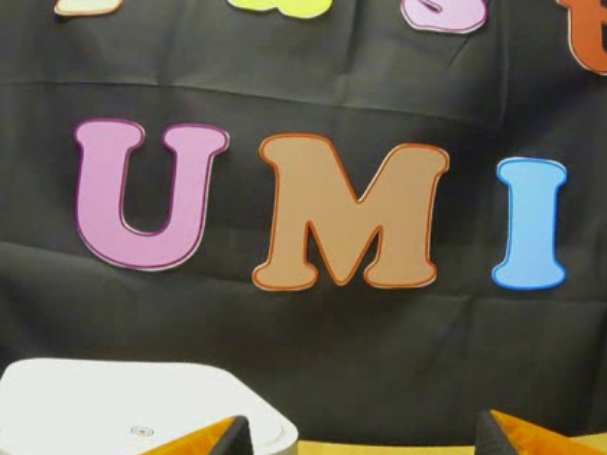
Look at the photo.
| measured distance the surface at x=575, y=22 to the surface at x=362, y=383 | 96.5 cm. |
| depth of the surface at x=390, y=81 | 79.3 cm. |
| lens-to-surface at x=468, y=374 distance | 78.1 cm. |
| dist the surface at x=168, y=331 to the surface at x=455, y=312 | 51.7 cm. |
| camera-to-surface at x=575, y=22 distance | 77.4 cm. |
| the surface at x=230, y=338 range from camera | 78.0 cm. |
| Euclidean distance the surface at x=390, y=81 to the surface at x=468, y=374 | 64.4 cm. |
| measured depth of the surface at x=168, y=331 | 77.7 cm. |
